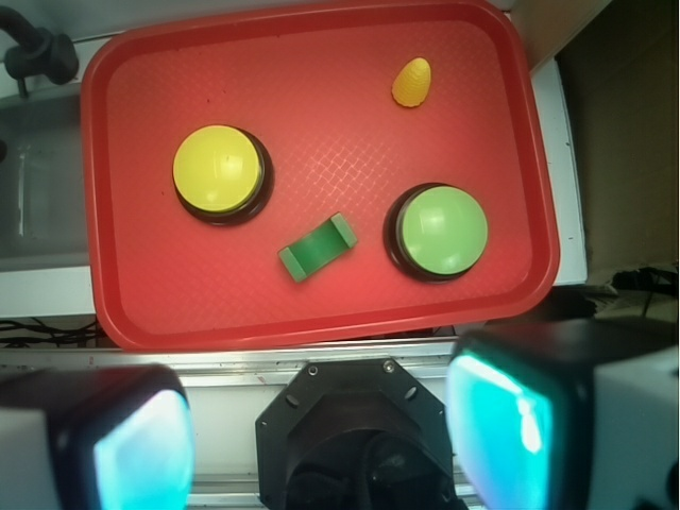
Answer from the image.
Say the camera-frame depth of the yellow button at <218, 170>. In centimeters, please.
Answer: It's 27.9cm away.
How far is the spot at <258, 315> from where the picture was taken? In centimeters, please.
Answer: Depth: 30.3cm.
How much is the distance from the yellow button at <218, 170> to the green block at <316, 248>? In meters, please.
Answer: Looks like 0.101m.
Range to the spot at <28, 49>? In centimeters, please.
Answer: Somewhere near 28.7cm.
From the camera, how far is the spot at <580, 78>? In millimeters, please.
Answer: Depth: 316mm.
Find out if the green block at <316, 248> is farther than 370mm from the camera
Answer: No
